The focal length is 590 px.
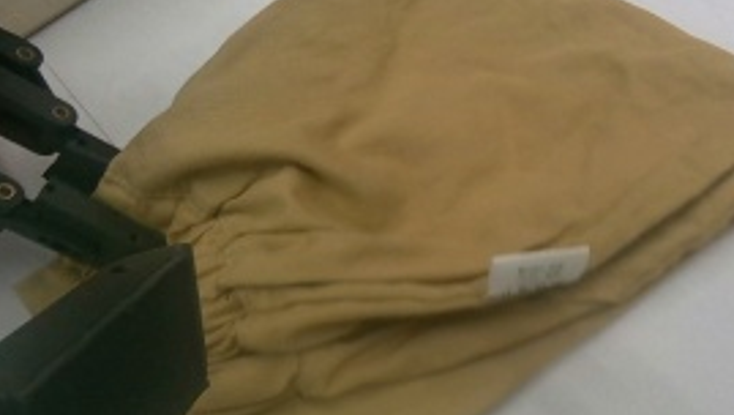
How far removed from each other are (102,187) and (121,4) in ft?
0.490

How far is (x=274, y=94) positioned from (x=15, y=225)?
8.3cm

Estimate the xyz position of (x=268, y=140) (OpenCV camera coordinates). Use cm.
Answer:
(-2.9, -2.0, 18.4)

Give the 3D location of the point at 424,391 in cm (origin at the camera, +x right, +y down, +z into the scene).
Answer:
(1.6, 5.1, 16.2)

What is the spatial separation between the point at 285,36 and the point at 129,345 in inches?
6.27

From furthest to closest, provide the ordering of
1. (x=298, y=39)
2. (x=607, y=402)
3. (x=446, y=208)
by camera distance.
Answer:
(x=298, y=39) > (x=446, y=208) > (x=607, y=402)

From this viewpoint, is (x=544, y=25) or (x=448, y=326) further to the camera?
(x=544, y=25)

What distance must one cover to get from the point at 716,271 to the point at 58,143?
8.19 inches

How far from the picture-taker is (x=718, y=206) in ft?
0.546

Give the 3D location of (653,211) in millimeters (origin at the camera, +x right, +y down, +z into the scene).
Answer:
(84, 1, 166)

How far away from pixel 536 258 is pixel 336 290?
5.3 cm

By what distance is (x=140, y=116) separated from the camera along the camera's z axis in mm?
263

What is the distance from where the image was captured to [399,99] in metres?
0.209

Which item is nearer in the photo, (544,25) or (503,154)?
(503,154)

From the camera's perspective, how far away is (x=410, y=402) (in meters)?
0.162

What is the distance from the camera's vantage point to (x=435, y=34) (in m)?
0.225

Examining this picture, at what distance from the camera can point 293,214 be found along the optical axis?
17.0 centimetres

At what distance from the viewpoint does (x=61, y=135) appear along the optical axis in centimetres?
19.8

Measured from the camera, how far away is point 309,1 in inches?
8.74

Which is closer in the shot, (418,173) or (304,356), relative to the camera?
(304,356)

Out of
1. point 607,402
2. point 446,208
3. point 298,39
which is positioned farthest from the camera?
point 298,39

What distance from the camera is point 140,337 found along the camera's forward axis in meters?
0.076

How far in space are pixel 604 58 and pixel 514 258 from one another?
96 mm
